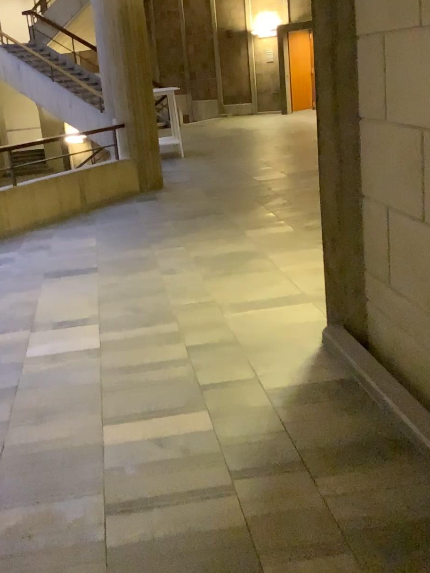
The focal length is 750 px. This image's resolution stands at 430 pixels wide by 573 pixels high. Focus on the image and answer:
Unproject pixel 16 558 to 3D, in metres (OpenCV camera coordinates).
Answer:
(-0.68, 0.94, 2.58)

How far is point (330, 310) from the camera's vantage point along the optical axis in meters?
4.42

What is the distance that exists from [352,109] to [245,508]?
215 centimetres

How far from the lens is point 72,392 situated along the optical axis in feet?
12.8

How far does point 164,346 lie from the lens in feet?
14.5

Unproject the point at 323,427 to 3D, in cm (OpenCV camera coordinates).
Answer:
(47, 61, 332)

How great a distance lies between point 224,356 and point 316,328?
0.67 m

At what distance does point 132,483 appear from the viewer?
2.99m

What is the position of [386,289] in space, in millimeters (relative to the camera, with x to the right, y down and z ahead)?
(855, 16, 3788)

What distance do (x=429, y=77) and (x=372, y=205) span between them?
3.14ft

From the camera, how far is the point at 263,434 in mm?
3296

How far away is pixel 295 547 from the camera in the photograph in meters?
2.53

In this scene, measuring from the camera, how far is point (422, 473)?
291cm

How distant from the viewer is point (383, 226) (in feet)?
12.2

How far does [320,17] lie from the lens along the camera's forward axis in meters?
3.83
